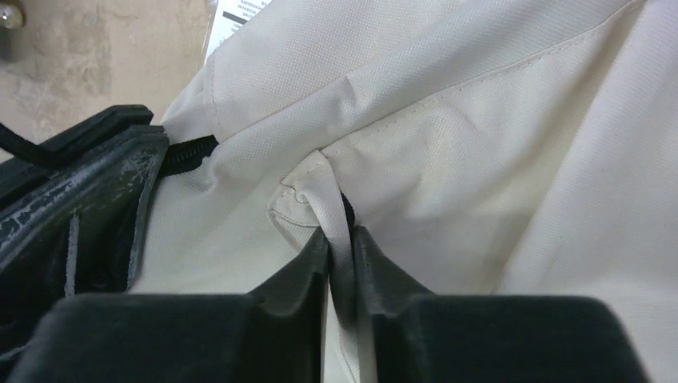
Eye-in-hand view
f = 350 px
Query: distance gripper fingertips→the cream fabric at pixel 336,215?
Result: I'd put it at 2.2 cm.
